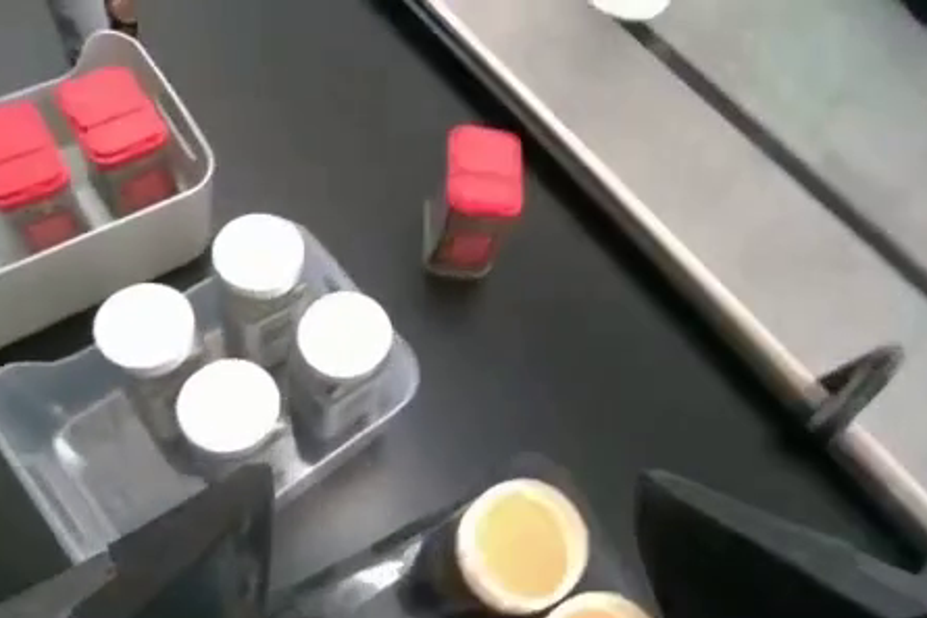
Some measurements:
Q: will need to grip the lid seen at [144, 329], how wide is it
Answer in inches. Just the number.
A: 1.9
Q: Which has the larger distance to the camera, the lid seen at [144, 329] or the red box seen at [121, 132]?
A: red box
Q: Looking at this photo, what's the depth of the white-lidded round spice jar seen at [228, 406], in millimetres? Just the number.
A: 326
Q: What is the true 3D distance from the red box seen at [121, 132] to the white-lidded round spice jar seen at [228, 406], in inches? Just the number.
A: 7.7
